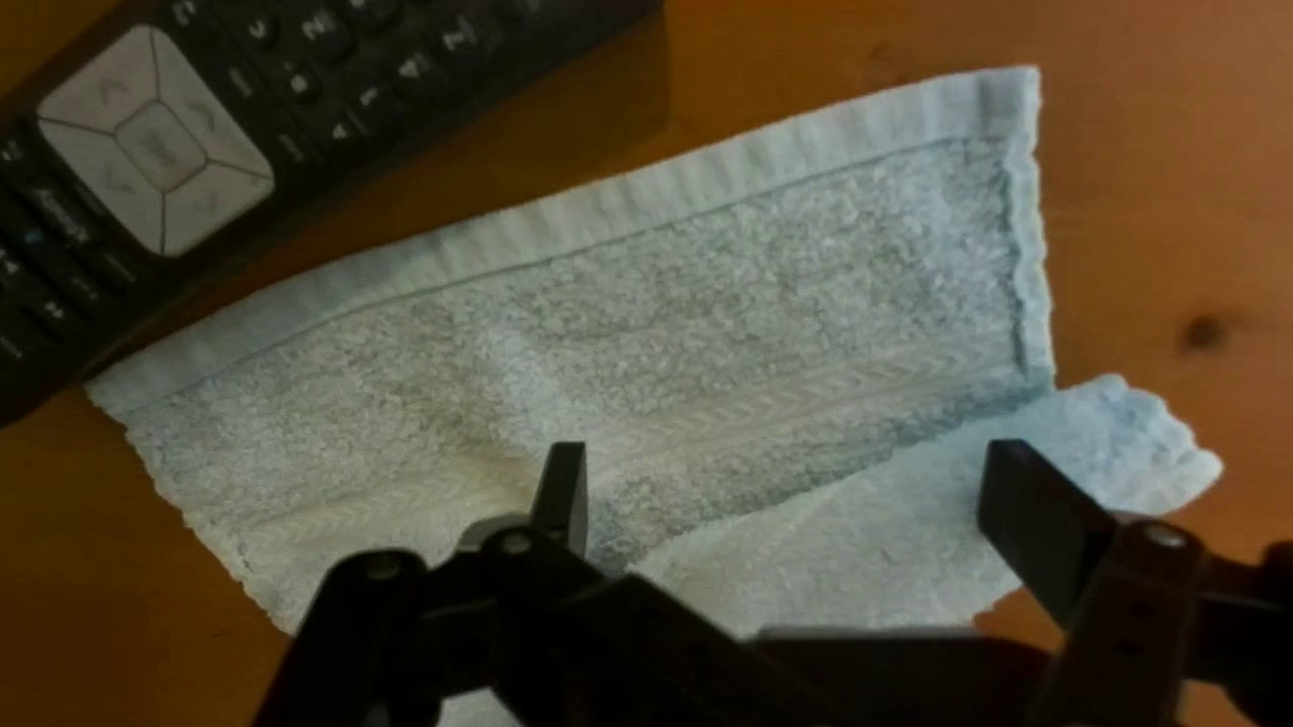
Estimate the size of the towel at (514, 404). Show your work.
Real span ≈ 23.4 cm
Edge pixels: (179, 510), (1042, 239)
Span in the image = √((1042 − 179)² + (510 − 239)²) = 905 px
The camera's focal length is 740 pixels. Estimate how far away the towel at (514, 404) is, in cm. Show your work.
Distance = focal length × real span ÷ span in the image = 740 × 23.4 ÷ 905 = 19.1 cm
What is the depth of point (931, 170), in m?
0.16
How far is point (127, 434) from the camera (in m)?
0.20
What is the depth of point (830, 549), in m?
0.18
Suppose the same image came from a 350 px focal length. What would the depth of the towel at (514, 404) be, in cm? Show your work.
Distance = focal length × real span ÷ span in the image = 350 × 23.4 ÷ 905 = 9.0 cm
